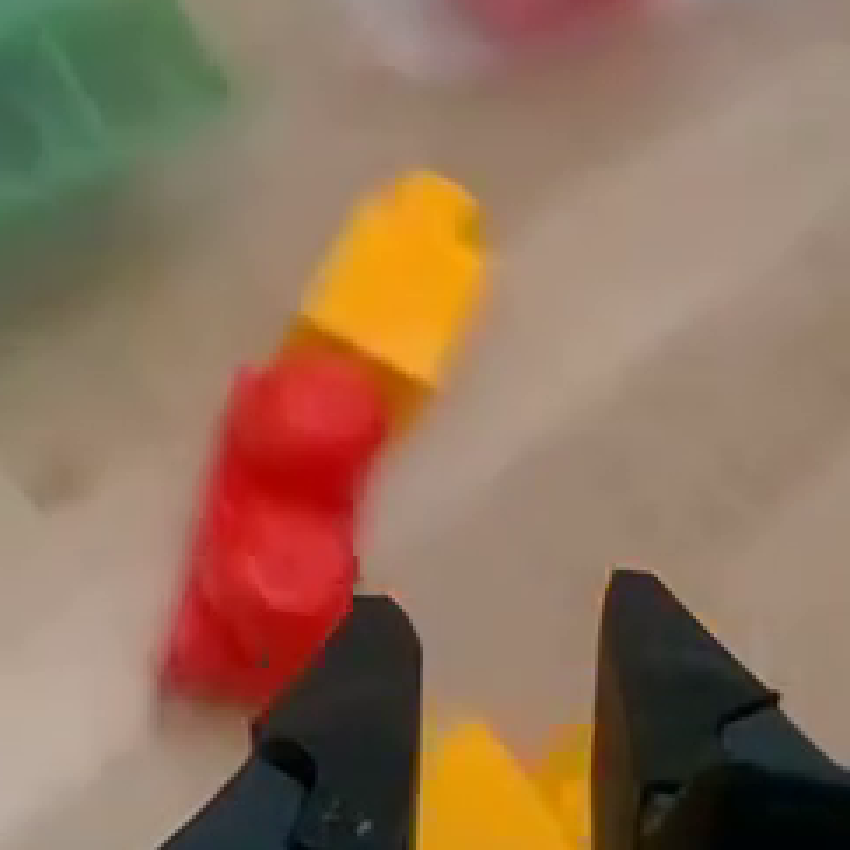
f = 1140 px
The depth of the yellow block at (397, 288) is 235mm.
From the image, the width of the yellow block at (397, 288) is estimated at 32mm.
